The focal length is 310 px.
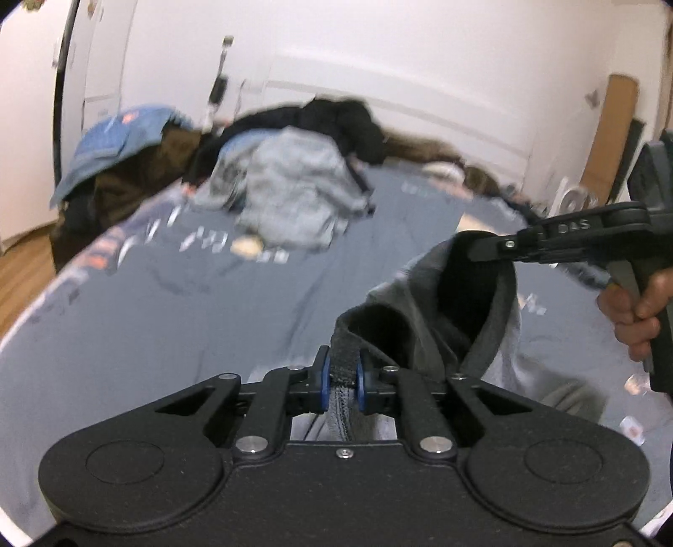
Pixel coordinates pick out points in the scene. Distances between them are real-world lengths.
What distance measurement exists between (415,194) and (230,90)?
132.5 centimetres

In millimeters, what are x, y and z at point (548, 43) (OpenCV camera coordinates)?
(1339, -1590, 1337)

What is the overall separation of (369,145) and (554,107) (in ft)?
4.735

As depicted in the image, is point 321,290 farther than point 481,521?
Yes

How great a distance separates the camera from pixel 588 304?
0.699 m

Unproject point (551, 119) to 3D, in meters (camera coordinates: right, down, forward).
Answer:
(1.381, -1.096, 1.624)

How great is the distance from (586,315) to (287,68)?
1.788 meters

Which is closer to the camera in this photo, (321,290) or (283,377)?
(283,377)

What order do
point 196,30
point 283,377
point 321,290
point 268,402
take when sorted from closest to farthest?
1. point 268,402
2. point 283,377
3. point 321,290
4. point 196,30

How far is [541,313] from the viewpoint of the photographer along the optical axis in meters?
0.591

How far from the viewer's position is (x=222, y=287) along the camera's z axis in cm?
43.0

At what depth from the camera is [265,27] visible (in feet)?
4.453

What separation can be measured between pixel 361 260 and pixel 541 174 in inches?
76.33

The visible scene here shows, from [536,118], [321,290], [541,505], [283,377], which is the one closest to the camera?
[541,505]

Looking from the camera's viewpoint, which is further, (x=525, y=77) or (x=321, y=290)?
(x=525, y=77)

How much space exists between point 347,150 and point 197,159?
0.777 meters

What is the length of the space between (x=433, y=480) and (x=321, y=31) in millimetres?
1981

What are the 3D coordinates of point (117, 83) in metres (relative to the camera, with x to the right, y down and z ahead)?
(-1.515, -1.301, 1.361)

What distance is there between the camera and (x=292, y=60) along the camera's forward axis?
1.441 meters

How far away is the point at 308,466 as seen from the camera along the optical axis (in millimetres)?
55

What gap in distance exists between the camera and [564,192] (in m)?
1.586

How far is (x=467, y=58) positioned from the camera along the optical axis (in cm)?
145.9

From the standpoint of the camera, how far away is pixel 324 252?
574 millimetres
